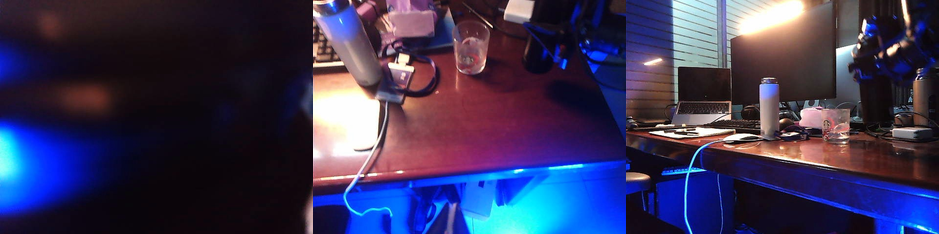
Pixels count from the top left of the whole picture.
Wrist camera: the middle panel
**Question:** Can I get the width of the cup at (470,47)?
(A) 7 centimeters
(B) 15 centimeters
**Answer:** (A)

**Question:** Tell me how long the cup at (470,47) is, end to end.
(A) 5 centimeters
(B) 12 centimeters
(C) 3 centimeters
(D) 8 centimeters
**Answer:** (B)

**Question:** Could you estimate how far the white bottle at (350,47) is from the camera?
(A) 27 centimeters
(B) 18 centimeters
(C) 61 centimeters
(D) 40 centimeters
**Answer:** (D)

